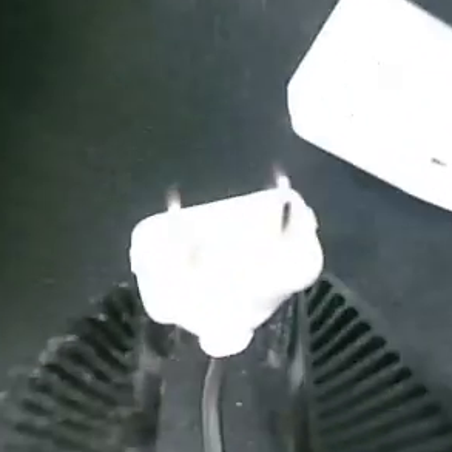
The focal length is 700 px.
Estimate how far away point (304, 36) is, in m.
0.145
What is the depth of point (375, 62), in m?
0.131
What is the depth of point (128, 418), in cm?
9.2
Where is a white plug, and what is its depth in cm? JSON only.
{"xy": [215, 266], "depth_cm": 10.8}
